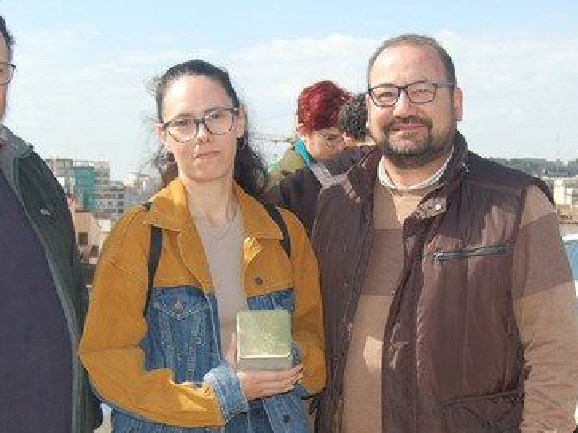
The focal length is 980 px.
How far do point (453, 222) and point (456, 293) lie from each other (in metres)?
0.20

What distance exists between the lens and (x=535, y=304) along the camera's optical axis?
238 cm

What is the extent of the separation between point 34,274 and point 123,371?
403 mm

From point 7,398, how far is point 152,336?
0.39 meters

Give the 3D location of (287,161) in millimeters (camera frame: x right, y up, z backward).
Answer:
(-4, 220, -3984)

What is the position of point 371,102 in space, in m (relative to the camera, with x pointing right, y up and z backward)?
(0.23, 0.31, -2.66)

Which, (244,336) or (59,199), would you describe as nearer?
(244,336)

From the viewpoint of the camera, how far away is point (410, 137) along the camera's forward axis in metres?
2.57

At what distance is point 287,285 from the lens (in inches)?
103

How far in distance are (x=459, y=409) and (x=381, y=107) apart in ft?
2.71

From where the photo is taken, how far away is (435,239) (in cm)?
247

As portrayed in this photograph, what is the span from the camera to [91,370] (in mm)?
2362

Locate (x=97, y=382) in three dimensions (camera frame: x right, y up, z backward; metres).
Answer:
(-0.46, -0.40, -2.35)

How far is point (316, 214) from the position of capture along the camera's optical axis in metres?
2.91

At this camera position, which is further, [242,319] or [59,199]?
[59,199]

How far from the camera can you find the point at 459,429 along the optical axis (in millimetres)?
2368

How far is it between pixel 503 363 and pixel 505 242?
0.31m

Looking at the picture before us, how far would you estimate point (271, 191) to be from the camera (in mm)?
3178

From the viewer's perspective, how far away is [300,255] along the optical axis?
271cm

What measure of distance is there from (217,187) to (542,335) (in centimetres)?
95
